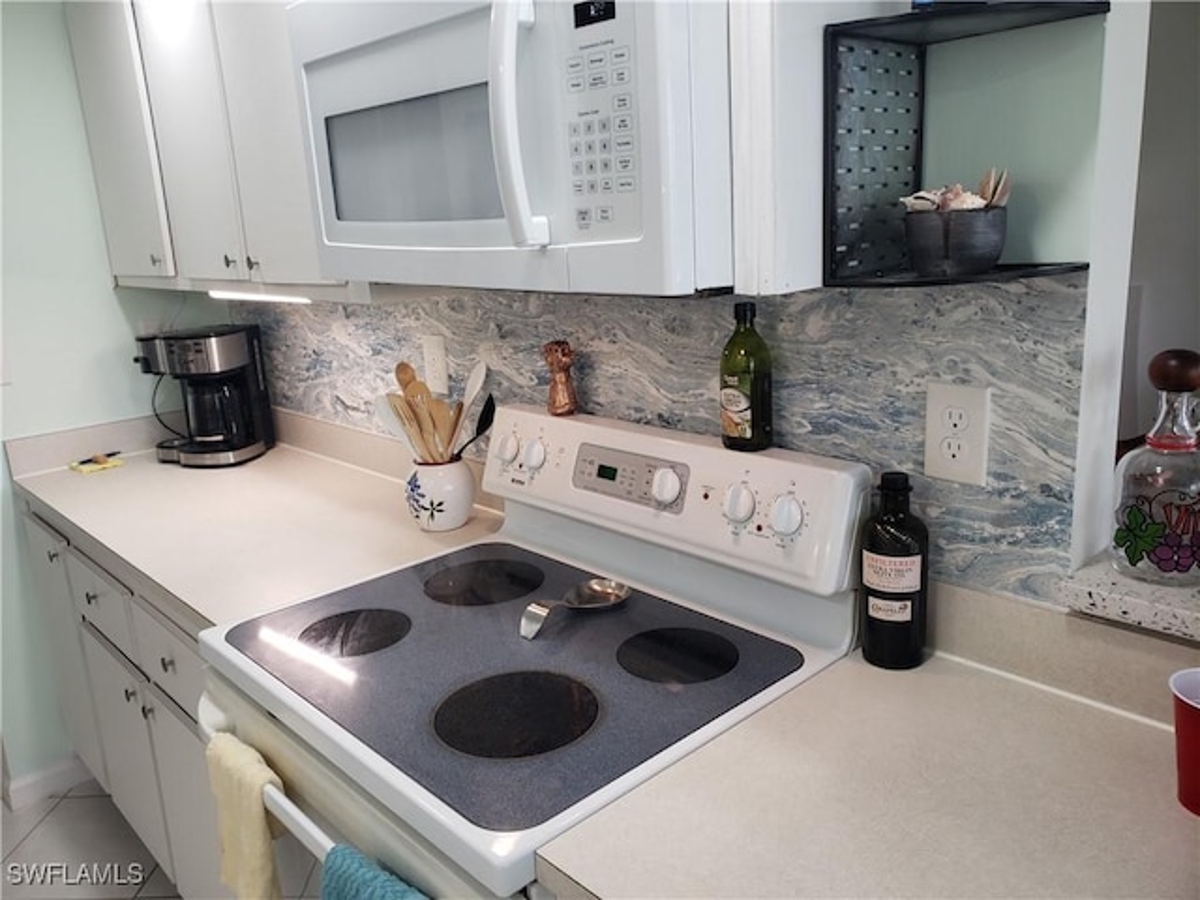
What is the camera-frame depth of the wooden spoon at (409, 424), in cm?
170.6
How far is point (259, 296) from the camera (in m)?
1.922
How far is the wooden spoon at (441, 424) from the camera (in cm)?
170.1
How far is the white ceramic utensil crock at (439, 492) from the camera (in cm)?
170.6
